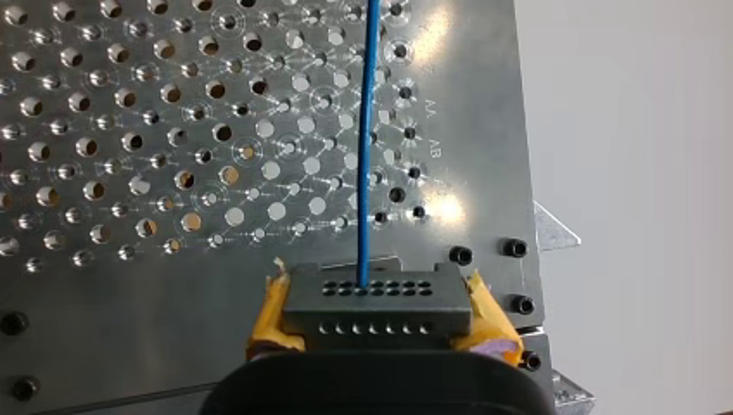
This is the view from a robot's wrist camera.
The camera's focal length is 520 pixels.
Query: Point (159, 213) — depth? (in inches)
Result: That's 9.6 in.
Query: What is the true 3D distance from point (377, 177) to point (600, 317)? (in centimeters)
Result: Close to 17.0 cm.
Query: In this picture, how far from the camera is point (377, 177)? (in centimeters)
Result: 26.0 cm from the camera.
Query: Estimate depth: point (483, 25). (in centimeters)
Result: Approximately 26.3 cm.
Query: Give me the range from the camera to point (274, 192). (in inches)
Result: Around 9.9 in.
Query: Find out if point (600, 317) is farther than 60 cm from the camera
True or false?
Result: false
